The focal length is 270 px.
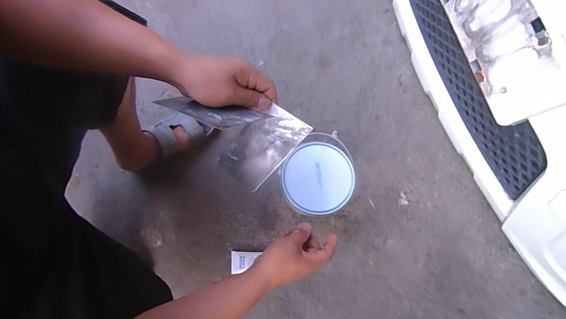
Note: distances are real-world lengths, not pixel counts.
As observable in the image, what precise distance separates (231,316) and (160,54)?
0.333 m

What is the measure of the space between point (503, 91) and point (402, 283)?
492 mm

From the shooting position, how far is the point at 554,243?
55.6cm

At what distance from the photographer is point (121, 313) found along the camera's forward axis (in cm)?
38.8

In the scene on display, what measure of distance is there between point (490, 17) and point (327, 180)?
0.443 meters

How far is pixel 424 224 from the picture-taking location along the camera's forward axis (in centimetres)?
70.7

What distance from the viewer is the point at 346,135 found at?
29.85 inches

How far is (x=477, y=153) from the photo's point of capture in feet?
2.230

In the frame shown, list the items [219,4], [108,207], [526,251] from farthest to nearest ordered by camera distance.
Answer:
[219,4] → [108,207] → [526,251]

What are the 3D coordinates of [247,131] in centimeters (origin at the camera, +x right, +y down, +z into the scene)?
(-4.9, -3.8, 37.0)

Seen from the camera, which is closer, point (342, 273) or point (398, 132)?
point (342, 273)

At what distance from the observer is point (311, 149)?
57.9cm

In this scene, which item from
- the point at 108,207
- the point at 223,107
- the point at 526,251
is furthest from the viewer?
the point at 108,207

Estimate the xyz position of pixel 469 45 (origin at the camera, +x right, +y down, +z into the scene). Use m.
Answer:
(0.393, -0.240, 0.564)

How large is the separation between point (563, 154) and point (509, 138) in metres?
0.100

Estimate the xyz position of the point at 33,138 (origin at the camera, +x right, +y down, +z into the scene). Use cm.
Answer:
(-38.3, -3.3, 41.2)

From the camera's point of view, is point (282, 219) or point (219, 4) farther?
point (219, 4)

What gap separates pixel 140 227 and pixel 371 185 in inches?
25.48

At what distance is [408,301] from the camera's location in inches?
26.63

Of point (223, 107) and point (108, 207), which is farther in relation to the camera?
point (108, 207)

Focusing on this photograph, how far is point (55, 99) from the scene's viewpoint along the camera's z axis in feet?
1.373

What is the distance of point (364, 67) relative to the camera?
2.646 feet

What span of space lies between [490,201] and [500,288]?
226mm
